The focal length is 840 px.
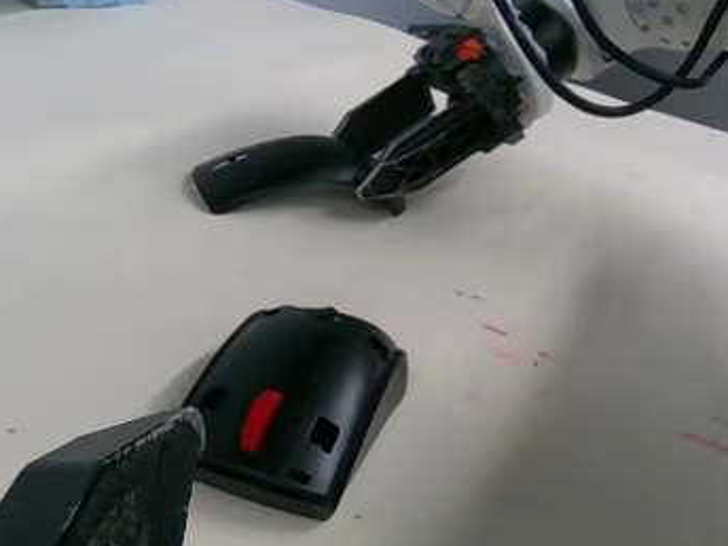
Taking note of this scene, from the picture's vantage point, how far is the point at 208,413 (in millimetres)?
255

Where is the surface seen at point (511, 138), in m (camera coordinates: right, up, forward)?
(0.080, 0.072, 0.452)

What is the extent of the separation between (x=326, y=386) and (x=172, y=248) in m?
0.16

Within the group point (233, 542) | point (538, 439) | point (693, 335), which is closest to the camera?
point (233, 542)

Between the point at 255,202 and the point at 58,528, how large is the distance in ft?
1.27

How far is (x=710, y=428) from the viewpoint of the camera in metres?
0.32

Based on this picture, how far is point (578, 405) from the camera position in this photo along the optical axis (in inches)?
12.60

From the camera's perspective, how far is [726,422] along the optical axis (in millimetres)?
322

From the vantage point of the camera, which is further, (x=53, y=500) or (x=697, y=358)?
(x=697, y=358)

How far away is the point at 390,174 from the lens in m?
0.44

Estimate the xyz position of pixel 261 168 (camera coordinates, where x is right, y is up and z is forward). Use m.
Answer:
(-0.052, 0.054, 0.442)

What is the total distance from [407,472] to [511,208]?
9.98 inches

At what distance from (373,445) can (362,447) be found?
1.8cm

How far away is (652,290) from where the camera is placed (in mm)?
418

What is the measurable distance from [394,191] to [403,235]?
2.7 cm

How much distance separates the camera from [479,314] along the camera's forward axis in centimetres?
37.4

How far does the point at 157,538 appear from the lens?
0.09 m

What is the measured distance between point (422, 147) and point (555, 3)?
0.10 m

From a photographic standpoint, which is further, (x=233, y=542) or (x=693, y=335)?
(x=693, y=335)

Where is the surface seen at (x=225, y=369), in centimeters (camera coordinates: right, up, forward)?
(-4.4, -3.1, 26.9)

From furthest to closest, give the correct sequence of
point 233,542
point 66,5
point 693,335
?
1. point 66,5
2. point 693,335
3. point 233,542

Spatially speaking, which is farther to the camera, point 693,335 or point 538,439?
point 693,335

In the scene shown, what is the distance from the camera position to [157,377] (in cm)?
30.4
